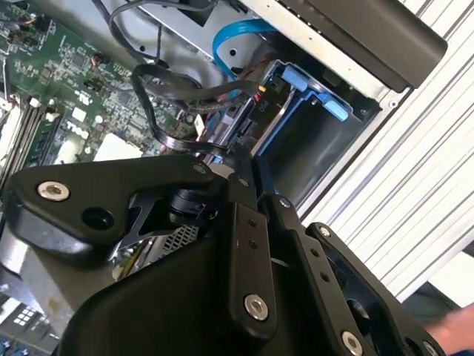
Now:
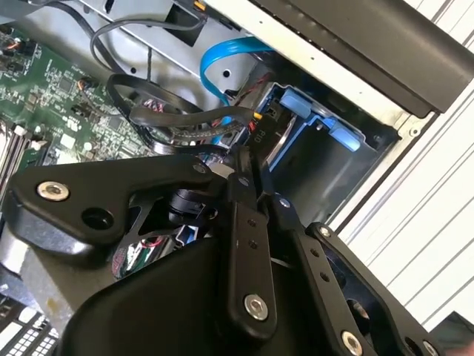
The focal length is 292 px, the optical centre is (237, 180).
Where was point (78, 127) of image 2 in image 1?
[90, 101]
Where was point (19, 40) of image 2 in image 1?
[35, 16]
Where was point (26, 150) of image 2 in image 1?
[41, 121]
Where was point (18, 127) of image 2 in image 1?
[33, 99]
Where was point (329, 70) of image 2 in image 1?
[323, 49]
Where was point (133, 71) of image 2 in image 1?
[142, 49]
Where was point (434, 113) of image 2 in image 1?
[409, 89]
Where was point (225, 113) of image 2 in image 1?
[234, 87]
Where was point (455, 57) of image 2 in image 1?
[428, 42]
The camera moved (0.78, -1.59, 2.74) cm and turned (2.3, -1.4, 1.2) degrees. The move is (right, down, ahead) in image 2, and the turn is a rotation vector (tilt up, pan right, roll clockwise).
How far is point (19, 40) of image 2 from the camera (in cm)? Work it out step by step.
In image 1: (35, 16)
Lens distortion: small
Corrected for the turn = (35, 16) rotated by (-2.3, 1.4, -1.2) degrees = (46, 38)
Parallax in x = 46 - 19 = 27 px
Pixels from centre = 46 - 237 = -191 px
Depth = (focal length · move right - pixels from centre · move ahead) / parallax = (292 · 0.78 - (-191) · 2.74) / 27 = (227.76 - (-523.34)) / 27 = 751.1 / 27 = 27.8 cm
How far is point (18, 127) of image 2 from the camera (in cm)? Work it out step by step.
In image 1: (33, 99)
Lens distortion: small
Corrected for the turn = (33, 99) rotated by (-2.3, 1.4, -1.2) degrees = (44, 117)
Parallax in x = 44 - 18 = 26 px
Pixels from centre = 44 - 237 = -193 px
Depth = (focal length · move right - pixels from centre · move ahead) / parallax = (292 · 0.78 - (-193) · 2.74) / 26 = (227.76 - (-528.82)) / 26 = 756.58 / 26 = 29.1 cm
